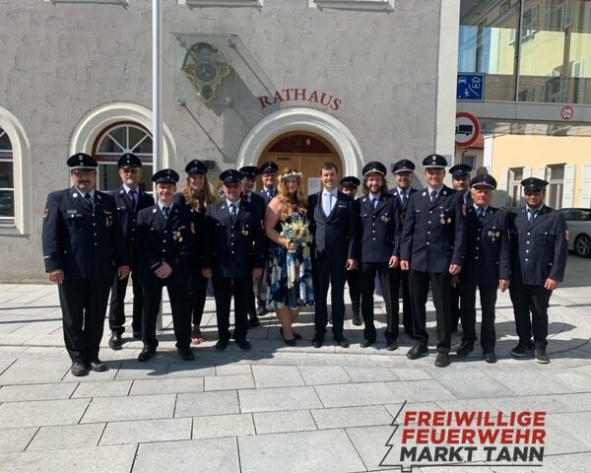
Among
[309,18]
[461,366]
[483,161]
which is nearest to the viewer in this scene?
[461,366]

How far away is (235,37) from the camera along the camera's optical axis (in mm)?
8438

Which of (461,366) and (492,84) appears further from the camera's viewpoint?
(492,84)

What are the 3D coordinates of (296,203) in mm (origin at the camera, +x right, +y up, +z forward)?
(17, 376, 5551)

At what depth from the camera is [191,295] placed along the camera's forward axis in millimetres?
5668

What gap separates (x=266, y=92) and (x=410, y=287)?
4680mm

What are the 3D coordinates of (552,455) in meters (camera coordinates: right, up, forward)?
(1.74, -1.49, 3.31)

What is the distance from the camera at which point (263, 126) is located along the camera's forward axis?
844 cm

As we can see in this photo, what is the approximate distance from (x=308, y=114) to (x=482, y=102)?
18.3 ft

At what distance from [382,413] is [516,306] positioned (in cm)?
243

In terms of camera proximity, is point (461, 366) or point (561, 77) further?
point (561, 77)

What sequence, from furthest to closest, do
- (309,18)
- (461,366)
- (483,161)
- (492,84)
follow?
(483,161)
(492,84)
(309,18)
(461,366)

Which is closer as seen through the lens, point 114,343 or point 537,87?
point 114,343

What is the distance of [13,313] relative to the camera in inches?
271

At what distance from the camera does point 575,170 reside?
21.3m

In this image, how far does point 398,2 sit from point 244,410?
732 centimetres

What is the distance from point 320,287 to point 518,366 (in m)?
2.30

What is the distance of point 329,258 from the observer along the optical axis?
18.2 ft

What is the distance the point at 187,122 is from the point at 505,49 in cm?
873

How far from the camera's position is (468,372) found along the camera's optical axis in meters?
4.99

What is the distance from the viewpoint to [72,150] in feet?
28.0

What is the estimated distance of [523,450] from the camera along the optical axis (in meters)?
3.37

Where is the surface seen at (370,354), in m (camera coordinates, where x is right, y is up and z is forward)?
(0.85, -1.33, 5.51)
